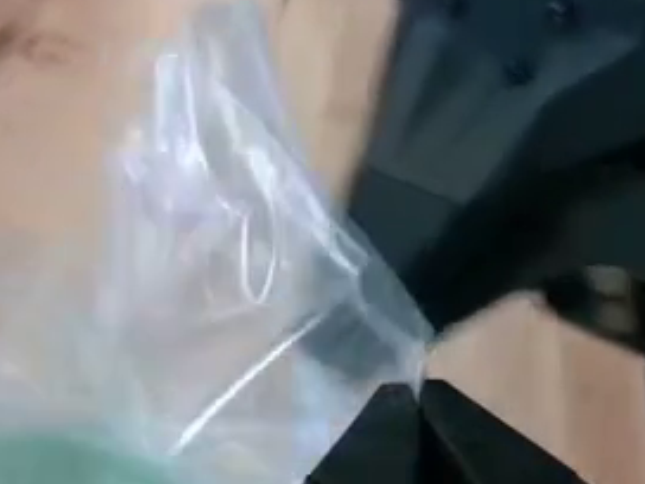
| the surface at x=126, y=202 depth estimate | 307 mm |
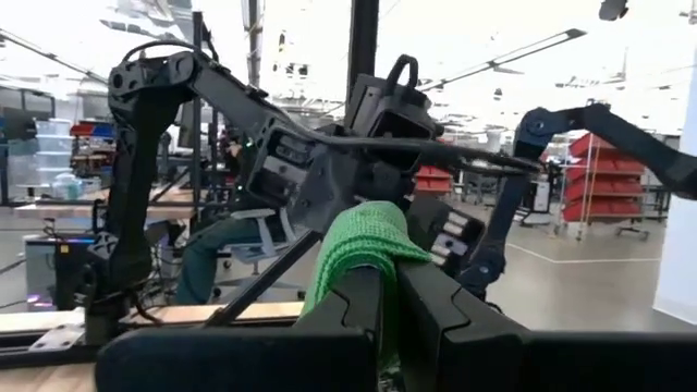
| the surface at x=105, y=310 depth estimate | 500 mm |
